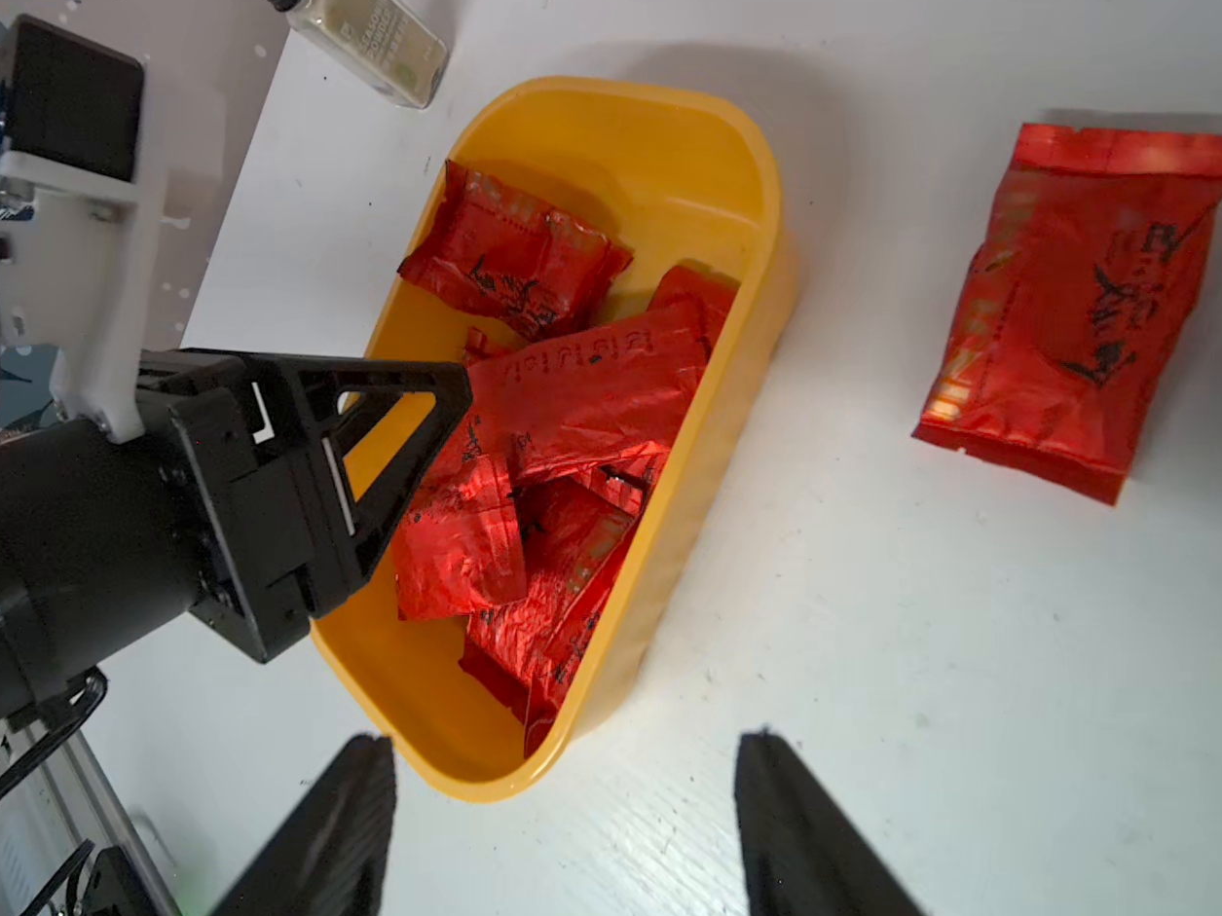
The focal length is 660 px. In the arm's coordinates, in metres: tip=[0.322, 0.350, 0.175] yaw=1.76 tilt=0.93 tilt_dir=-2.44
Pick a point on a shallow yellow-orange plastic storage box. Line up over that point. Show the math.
Shallow yellow-orange plastic storage box: pixel (655, 162)
Going straight down, the gripper lands at: (822, 685)
Gap right in the image: about -0.037 m
Gap up in the image: about 0.188 m
Image right, in the arm's axes = (cos(yaw), sin(yaw)) = (cos(1.76), sin(1.76)) = (-0.188, 0.982)
Image up, in the arm's axes = (-sin(yaw), cos(yaw)) = (-0.982, -0.188)
Move = gap right * image right + gap up * image up = -0.037 * (-0.188, 0.982) + 0.188 * (-0.982, -0.188) = (-0.178, -0.072) m
Goal = tip + move = (0.322, 0.350) + (-0.178, -0.072) = (0.144, 0.278) m
Length of the move = sqrt((-0.178)^2 + (-0.072)^2) = 0.192 m
Lined up already (within 0.02 m)? 0.192 >= 0.02, so no
